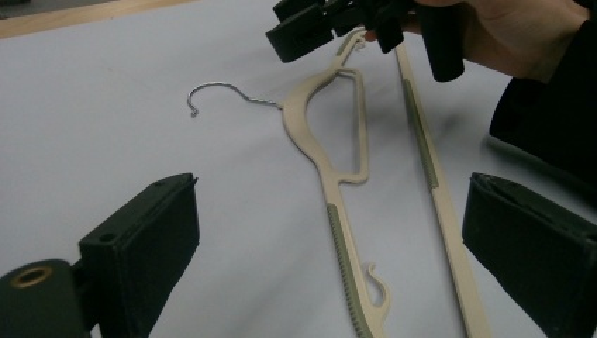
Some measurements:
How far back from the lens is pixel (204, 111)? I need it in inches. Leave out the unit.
9.9
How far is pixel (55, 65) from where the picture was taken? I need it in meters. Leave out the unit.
0.267
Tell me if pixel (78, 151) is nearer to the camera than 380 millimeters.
yep
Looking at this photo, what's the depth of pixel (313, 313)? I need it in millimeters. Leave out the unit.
156
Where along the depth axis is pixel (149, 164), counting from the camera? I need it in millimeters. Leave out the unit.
207
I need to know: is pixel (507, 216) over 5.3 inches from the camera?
nope
